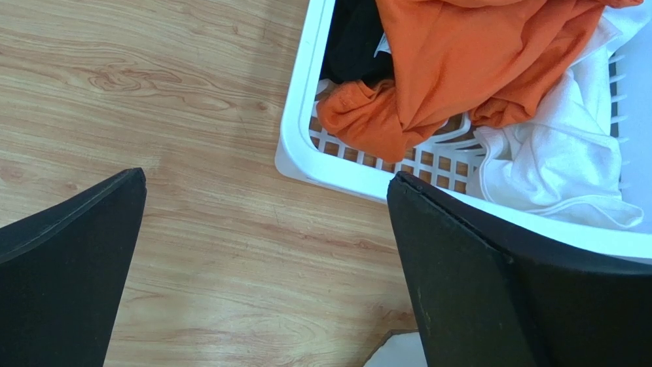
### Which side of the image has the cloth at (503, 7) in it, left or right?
right

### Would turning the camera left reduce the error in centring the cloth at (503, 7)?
no

